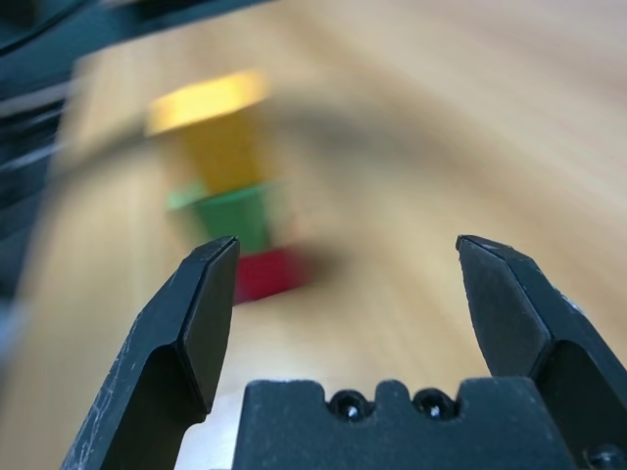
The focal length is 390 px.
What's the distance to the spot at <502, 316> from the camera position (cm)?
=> 9.4 cm.
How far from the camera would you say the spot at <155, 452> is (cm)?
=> 7.6 cm.
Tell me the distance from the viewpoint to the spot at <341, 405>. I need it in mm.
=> 63 mm.
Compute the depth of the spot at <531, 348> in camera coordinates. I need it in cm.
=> 8.0 cm.
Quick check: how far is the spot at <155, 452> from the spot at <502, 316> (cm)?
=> 8.3 cm.
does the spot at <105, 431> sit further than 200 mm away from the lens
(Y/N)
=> N.
